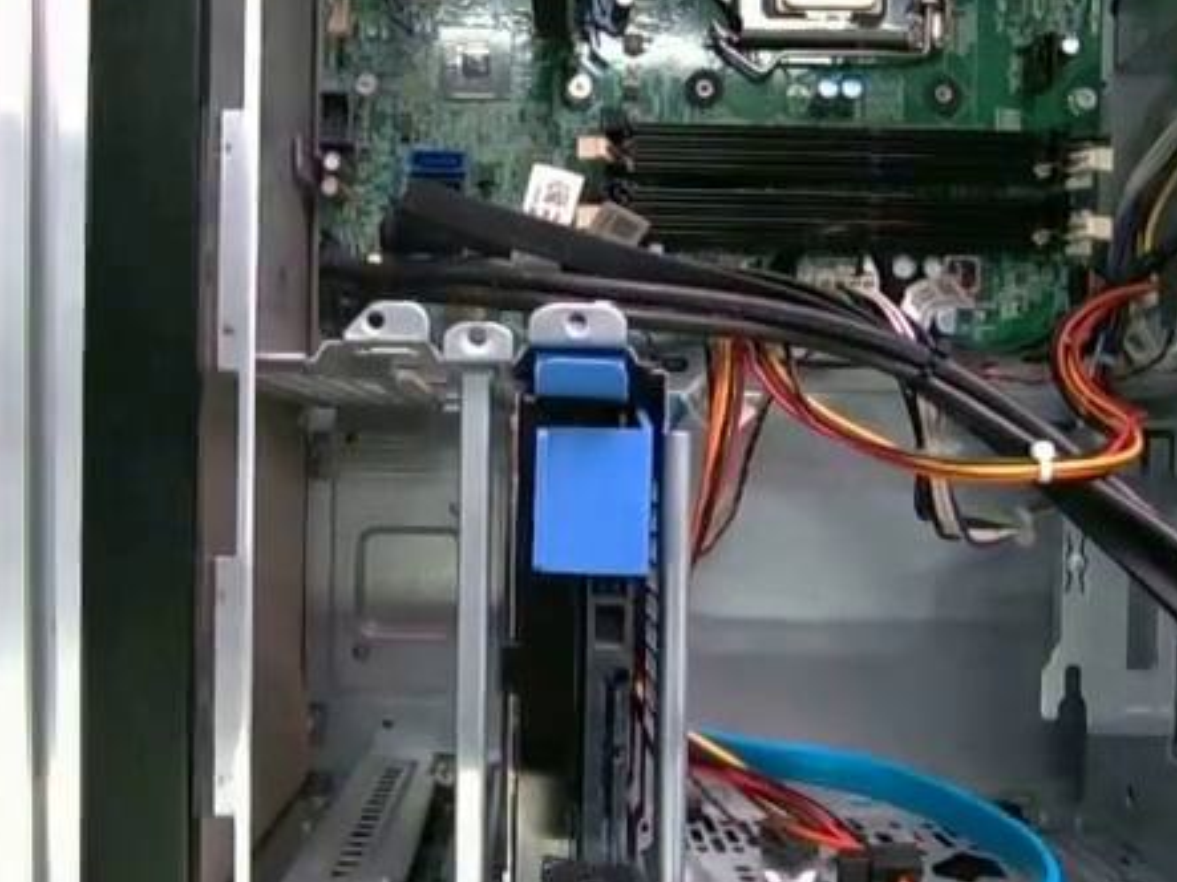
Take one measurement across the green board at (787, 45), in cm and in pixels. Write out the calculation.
True size ≈ 24.3 cm
Edge pixels: (325, 45), (1101, 45)
Size in pixels = 1101 − 325 = 776 px
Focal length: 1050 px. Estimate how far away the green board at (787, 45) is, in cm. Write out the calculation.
Distance = focal length × true size / size in pixels = 1050 × 24.3 / 776 = 32.9 cm
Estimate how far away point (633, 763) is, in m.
0.196
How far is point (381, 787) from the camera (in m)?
0.302
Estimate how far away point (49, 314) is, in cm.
34.5
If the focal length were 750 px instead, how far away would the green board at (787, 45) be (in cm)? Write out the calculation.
Distance = focal length × true size / size in pixels = 750 × 24.3 / 776 = 23.5 cm
